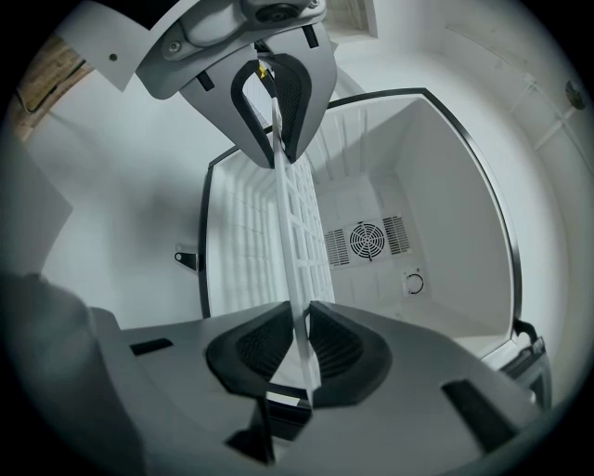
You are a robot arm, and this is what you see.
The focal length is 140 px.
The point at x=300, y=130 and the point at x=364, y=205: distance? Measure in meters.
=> 0.289 meters
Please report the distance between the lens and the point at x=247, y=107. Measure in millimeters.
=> 70 millimeters
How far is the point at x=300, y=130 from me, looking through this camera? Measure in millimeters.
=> 96 millimeters
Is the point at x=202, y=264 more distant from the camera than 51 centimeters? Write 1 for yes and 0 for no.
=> 0
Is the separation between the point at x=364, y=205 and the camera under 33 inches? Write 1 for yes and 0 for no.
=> 1
